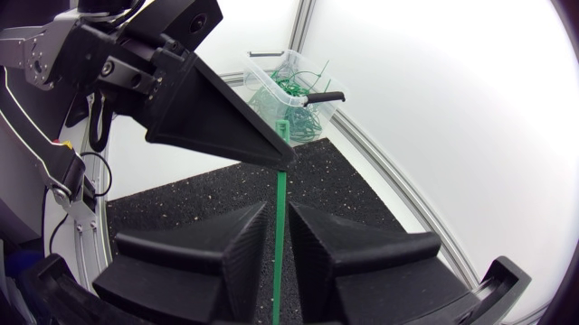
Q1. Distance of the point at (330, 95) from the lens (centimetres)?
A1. approx. 42 centimetres

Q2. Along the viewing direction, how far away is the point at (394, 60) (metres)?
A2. approx. 0.45 metres

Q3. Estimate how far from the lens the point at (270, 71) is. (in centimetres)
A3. approx. 63 centimetres

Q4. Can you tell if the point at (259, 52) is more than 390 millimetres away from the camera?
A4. yes

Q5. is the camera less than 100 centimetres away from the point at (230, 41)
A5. yes

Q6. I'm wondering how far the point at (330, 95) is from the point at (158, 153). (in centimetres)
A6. approx. 42 centimetres

